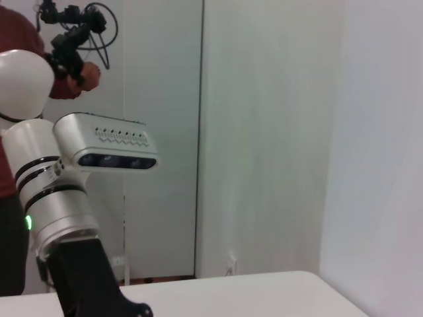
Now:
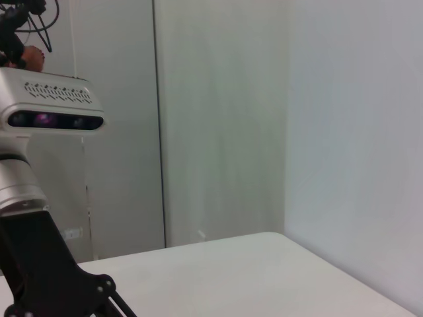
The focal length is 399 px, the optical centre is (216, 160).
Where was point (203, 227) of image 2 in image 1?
[234, 251]
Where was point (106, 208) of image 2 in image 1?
[141, 220]
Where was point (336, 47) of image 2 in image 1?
[387, 100]
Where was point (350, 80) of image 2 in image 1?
[399, 135]
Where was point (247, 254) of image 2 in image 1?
[280, 295]
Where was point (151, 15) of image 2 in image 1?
[202, 38]
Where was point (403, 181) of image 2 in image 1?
out of view
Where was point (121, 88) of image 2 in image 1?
[166, 105]
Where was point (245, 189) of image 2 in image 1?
[280, 220]
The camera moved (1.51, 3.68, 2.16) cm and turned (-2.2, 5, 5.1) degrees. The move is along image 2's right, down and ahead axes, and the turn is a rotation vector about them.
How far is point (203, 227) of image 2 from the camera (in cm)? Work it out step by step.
In image 1: (234, 251)
Lens distortion: small
With the camera's turn undone = (234, 251) rotated by (2.2, -5, -5.1) degrees = (206, 235)
Disparity in y = 235 - 227 = 8 px, too small to triangulate
Depth by eye: about 175.9 cm
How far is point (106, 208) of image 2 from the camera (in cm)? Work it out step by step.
In image 1: (141, 220)
Lens distortion: small
With the camera's turn undone = (141, 220) rotated by (2.2, -5, -5.1) degrees = (110, 214)
Disparity in y = 214 - 208 = 6 px, too small to triangulate
Depth by eye: about 226.2 cm
